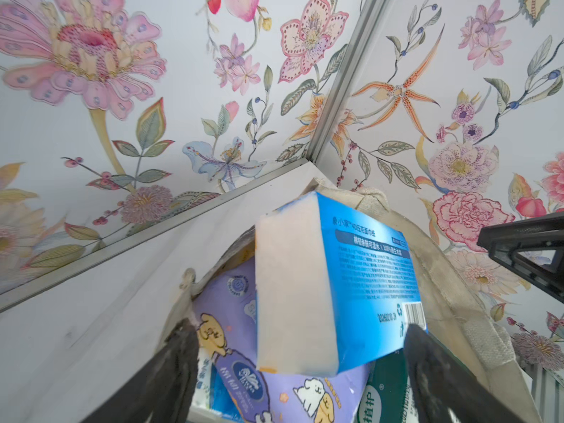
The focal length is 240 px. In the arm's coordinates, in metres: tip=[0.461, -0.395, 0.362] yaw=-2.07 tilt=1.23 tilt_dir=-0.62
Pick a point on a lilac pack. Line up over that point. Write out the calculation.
Lilac pack: at (276, 398)
Spot straight below the gripper: (274, 366)
Error right in the image ≈ 0.010 m
Error up in the image ≈ -0.010 m
Image right, in the arm's axes = (cos(yaw), sin(yaw)) = (cos(-2.07), sin(-2.07)) = (-0.479, -0.878)
Image up, in the arm's axes = (-sin(yaw), cos(yaw)) = (0.878, -0.479)
Move = error right * image right + error up * image up = 0.010 * (-0.479, -0.878) + (-0.010) * (0.878, -0.479) = (-0.014, -0.004) m
New position = tip + move = (0.461, -0.395) + (-0.014, -0.004) = (0.447, -0.399) m
Distance to move = sqrt((-0.014)^2 + (-0.004)^2) = 0.015 m
Lined up already (within 0.02 m)? 0.015 < 0.02, so yes
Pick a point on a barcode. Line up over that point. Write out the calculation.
Barcode: at (412, 307)
Spot straight below the gripper: (274, 366)
Error right in the image ≈ 0.102 m
Error up in the image ≈ 0.039 m
Image right, in the arm's axes = (cos(yaw), sin(yaw)) = (cos(-2.07), sin(-2.07)) = (-0.479, -0.878)
Image up, in the arm's axes = (-sin(yaw), cos(yaw)) = (0.878, -0.479)
Move = error right * image right + error up * image up = 0.102 * (-0.479, -0.878) + 0.039 * (0.878, -0.479) = (-0.015, -0.108) m
New position = tip + move = (0.461, -0.395) + (-0.015, -0.108) = (0.446, -0.503) m
Distance to move = sqrt((-0.015)^2 + (-0.108)^2) = 0.109 m
Lined up already (within 0.02 m)? 0.109 >= 0.02, so no
